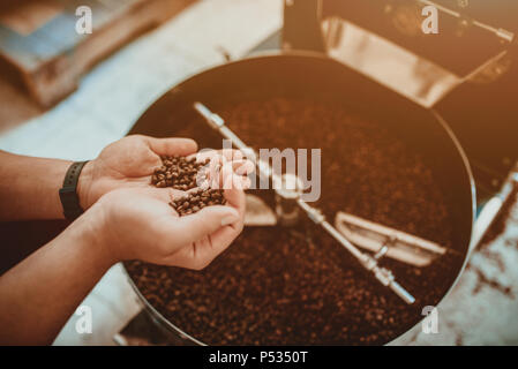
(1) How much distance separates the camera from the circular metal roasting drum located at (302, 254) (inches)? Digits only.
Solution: 26.4
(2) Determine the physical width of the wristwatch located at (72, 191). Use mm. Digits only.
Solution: 22
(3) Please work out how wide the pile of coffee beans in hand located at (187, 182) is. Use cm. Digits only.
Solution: 10.0
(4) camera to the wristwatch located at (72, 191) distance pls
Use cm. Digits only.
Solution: 58.2
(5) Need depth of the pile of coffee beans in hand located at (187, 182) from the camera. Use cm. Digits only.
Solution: 58.0
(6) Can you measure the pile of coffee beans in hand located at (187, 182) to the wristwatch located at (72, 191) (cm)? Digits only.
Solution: 14.9
